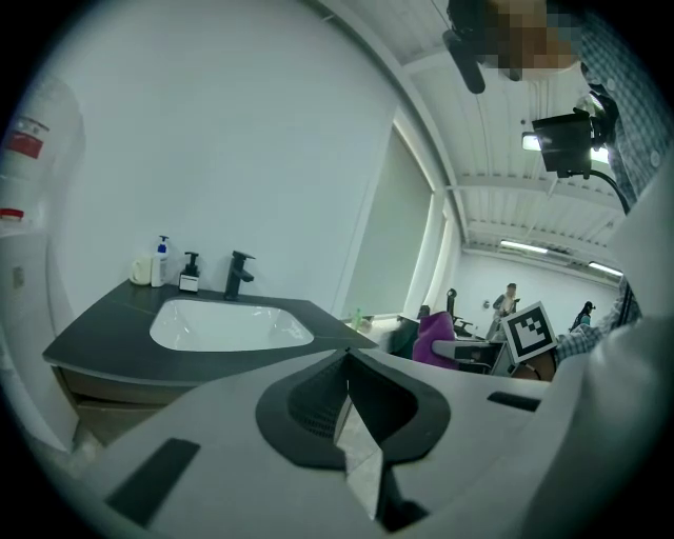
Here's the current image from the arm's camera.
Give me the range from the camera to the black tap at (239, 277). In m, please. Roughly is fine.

The depth is 0.56 m.

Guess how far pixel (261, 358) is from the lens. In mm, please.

Maybe 317 mm.

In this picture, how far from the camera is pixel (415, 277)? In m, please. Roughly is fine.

It's 2.40 m away.

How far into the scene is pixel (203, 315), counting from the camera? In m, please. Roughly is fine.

I'd say 0.45 m.

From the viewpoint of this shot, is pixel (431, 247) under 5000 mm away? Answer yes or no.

Yes

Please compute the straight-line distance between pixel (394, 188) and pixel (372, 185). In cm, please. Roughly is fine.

Looks like 63 cm.

